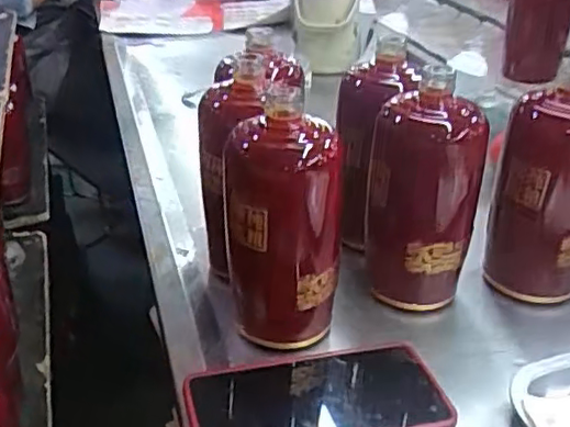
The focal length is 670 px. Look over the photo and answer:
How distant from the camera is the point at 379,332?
0.561 metres

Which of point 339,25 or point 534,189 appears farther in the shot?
point 339,25

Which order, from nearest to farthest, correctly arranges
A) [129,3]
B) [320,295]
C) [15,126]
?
[320,295] → [15,126] → [129,3]

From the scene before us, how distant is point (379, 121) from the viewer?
1.734 ft

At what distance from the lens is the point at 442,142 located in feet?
1.624

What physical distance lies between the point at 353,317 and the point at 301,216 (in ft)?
0.311

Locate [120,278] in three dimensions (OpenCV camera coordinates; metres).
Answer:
(-0.470, 0.184, 1.896)

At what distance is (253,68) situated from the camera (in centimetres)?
52.8

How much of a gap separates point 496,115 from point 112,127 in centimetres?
114.2

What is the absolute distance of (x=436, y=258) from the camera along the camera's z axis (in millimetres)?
528

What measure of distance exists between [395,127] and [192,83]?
2.633 ft

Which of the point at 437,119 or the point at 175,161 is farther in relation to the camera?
the point at 175,161

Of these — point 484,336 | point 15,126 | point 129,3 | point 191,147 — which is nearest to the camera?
point 484,336

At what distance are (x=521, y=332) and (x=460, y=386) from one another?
0.086 m

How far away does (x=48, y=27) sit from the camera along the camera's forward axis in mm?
1531

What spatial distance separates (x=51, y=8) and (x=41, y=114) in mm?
324

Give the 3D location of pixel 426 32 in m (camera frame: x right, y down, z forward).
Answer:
(0.270, -0.347, 1.293)

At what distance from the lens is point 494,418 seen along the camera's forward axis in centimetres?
46.7

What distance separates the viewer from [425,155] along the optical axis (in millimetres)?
515

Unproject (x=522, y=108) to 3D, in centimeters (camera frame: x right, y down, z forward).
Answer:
(18.9, -8.4, 54.6)

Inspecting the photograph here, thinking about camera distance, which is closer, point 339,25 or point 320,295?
point 320,295

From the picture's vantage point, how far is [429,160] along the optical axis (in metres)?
0.517

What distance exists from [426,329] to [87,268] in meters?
1.523
